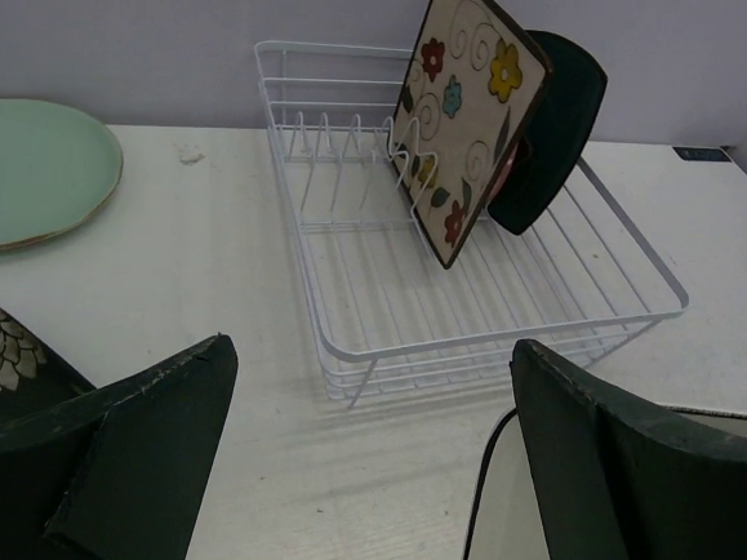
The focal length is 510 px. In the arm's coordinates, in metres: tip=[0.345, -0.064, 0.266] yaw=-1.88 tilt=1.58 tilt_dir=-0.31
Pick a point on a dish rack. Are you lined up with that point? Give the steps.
Dish rack: pixel (373, 275)
Going straight down, the gripper lands at: (293, 553)
Offset right in the image ~ 0.046 m
Offset up in the image ~ 0.252 m
Image right, in the arm's axes = (cos(yaw), sin(yaw)) = (cos(-1.88), sin(-1.88)) = (-0.304, -0.953)
Image up, in the arm's axes = (-sin(yaw), cos(yaw)) = (0.953, -0.304)
Move = offset right * image right + offset up * image up = 0.046 * (-0.304, -0.953) + 0.252 * (0.953, -0.304) = (0.226, -0.120) m
Goal = tip + move = (0.345, -0.064) + (0.226, -0.120) = (0.571, -0.184) m
Distance to move = sqrt(0.226**2 + (-0.120)**2) = 0.256 m
Lined up (within 0.02 m)? 0.256 >= 0.02, so no
